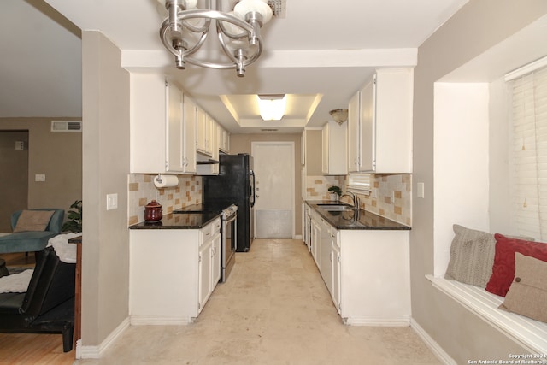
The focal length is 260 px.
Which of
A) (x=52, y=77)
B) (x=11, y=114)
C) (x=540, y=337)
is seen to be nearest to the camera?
(x=540, y=337)

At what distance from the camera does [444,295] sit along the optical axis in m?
1.77

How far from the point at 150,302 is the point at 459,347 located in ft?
7.66

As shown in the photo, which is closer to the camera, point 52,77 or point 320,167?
point 52,77

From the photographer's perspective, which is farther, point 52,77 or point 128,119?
point 52,77

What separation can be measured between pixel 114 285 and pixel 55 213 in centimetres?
308

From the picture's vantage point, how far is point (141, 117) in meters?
2.30

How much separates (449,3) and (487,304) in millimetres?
1751

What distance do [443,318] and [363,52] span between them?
2038 millimetres

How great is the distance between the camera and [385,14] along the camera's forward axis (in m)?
1.63

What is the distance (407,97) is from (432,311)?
1.69 m

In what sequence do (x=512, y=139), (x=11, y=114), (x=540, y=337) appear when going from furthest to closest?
1. (x=11, y=114)
2. (x=512, y=139)
3. (x=540, y=337)

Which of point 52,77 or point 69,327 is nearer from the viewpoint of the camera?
point 69,327

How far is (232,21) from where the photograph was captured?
35.1 inches

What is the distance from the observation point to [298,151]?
5.56 m

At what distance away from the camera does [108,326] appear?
1962 millimetres

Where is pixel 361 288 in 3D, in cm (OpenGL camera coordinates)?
(76, -92, -225)

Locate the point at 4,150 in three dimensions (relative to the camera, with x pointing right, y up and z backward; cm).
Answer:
(-565, 68, -546)

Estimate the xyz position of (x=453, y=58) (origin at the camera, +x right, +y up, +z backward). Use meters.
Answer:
(1.15, 0.80, -1.67)

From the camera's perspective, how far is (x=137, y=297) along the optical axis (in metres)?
2.27

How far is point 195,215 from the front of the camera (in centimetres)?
289

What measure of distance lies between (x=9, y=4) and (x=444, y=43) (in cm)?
301

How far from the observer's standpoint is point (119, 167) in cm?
211
